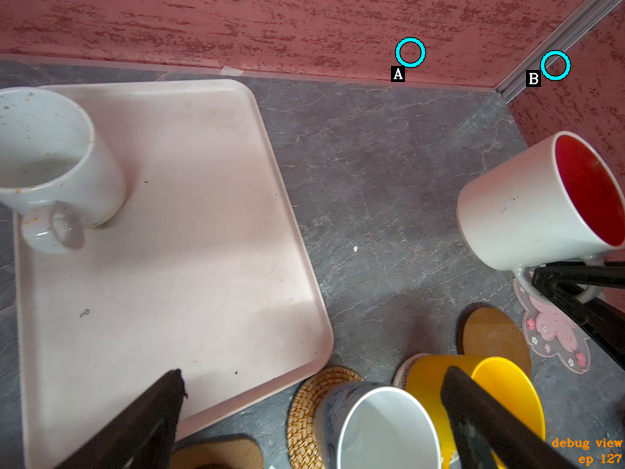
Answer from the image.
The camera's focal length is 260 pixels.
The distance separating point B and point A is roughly 33.2 cm.
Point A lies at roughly 47.8 cm from the camera.
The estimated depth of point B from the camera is 54.2 cm.
